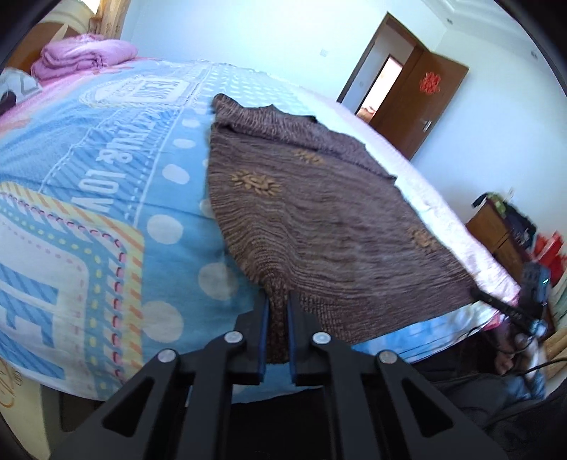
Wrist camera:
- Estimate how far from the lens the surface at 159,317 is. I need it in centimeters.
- 12.1 centimeters, roughly.
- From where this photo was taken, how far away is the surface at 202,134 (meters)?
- Its depth is about 0.269 meters.
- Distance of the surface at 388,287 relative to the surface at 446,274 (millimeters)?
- About 147 millimeters.
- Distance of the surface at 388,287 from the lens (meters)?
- 0.209 meters from the camera.
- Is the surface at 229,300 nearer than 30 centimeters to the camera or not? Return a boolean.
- True
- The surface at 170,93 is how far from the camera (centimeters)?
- 36.1 centimeters from the camera.
